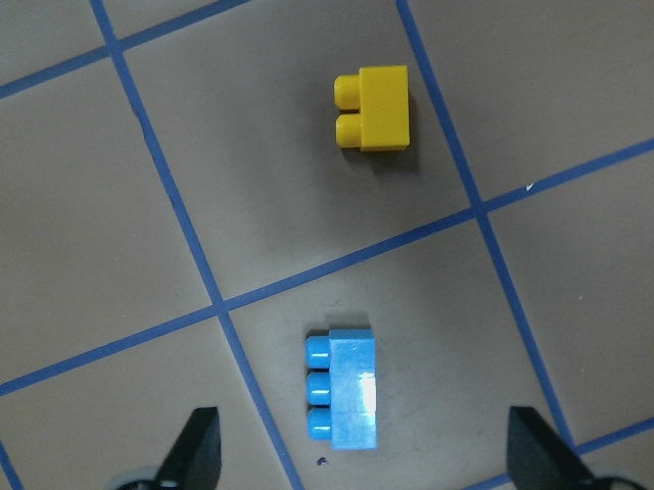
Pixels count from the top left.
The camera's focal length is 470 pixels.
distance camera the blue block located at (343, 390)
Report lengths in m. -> 0.391 m
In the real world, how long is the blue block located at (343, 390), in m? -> 0.099 m
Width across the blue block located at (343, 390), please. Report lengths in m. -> 0.057 m
